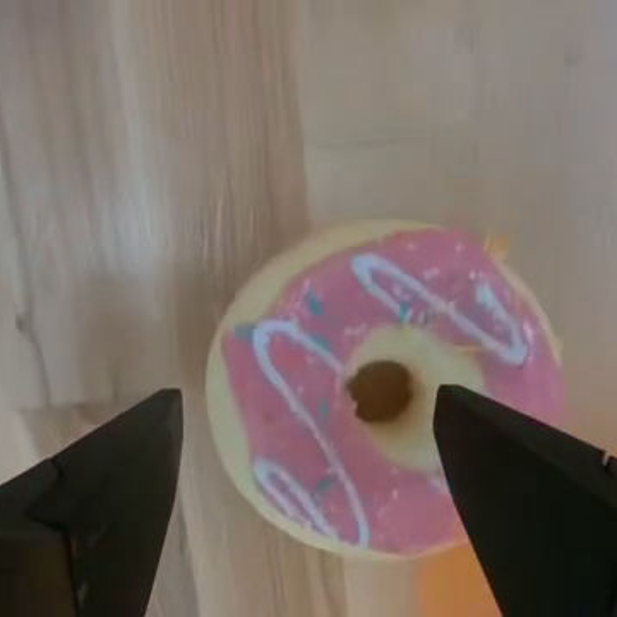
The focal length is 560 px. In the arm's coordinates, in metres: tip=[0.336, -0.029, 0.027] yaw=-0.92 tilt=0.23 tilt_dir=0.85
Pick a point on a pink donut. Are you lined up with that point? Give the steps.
Pink donut: at (388, 386)
Spot straight below the gripper: (316, 402)
Error right in the picture ≈ 0.017 m
Error up in the picture ≈ 0.001 m
Picture right, in the arm's axes = (cos(yaw), sin(yaw)) = (cos(-0.92), sin(-0.92)) = (0.606, -0.796)
Picture up, in the arm's axes = (-sin(yaw), cos(yaw)) = (0.796, 0.606)
Move = error right · picture right + error up · picture up = 0.017 · (0.606, -0.796) + 0.001 · (0.796, 0.606) = (0.011, -0.013) m
Target = tip + move = (0.336, -0.029) + (0.011, -0.013) = (0.347, -0.042) m
Distance to move = √(0.011² + (-0.013)²) = 0.017 m
Lined up (within 0.02 m)? 0.017 < 0.02, so yes
